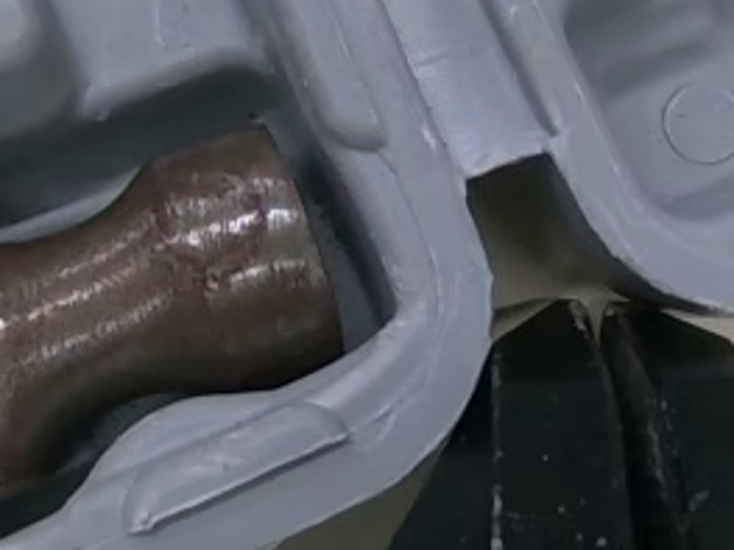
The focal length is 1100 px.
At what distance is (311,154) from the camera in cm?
8.8

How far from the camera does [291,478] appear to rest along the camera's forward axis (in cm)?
7.7

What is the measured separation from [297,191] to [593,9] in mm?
30

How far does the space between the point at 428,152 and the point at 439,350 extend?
15mm

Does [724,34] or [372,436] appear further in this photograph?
[724,34]

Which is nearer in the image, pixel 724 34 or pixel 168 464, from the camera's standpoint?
pixel 168 464

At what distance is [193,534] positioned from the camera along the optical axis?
7.7 cm

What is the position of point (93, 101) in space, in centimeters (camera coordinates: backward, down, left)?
(-9.1, -1.4, 2.2)

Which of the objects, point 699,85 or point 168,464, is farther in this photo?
point 699,85

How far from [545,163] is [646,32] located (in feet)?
0.06

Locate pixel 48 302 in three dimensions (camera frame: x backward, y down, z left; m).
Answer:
(-0.084, 0.002, 0.023)

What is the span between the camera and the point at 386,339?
7.9 centimetres

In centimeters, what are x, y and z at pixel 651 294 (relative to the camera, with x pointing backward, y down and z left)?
(-8.4, 0.2, -2.2)

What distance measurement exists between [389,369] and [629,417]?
0.02 meters

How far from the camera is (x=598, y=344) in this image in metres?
0.09

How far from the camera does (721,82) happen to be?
9.9 cm

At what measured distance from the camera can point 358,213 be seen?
0.08 meters

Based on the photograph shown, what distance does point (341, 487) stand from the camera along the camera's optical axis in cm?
7.7

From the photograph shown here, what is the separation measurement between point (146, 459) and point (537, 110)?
39mm

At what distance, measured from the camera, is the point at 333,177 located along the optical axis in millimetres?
85
